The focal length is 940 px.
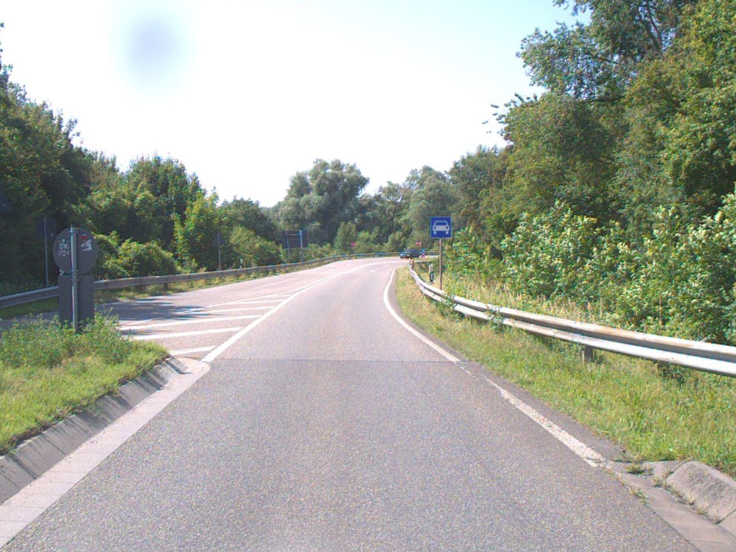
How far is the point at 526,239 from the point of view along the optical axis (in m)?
30.0

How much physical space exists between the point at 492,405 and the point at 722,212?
885cm

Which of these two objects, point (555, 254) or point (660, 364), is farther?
point (555, 254)

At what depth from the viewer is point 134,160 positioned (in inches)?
2400

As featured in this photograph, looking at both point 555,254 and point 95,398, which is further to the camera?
point 555,254

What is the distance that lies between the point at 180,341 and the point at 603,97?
23.4 meters

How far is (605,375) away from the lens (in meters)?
11.3

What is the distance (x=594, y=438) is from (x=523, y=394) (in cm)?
248

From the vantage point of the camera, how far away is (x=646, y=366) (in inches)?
514

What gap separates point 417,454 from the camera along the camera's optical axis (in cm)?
710

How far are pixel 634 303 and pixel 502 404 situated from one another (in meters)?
10.0

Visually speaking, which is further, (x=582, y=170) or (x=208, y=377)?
(x=582, y=170)

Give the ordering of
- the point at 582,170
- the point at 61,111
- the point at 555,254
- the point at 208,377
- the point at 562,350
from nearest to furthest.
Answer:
the point at 208,377 → the point at 562,350 → the point at 555,254 → the point at 582,170 → the point at 61,111

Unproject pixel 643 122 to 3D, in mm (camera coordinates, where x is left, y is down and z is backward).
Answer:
(-7899, -4194, -27273)

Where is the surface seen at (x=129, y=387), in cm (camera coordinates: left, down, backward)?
(248, 111, -968)

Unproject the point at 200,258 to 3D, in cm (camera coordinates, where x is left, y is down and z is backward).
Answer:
(1209, -120, -6708)

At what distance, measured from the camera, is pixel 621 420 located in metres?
8.20

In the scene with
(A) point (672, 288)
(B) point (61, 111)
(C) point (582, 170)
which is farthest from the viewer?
(B) point (61, 111)

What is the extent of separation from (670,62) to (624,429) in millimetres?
21800

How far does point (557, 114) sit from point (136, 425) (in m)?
26.9

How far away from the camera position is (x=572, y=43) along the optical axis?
3377 centimetres

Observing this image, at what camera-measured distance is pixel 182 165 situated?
248ft

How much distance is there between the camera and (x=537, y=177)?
1565 inches
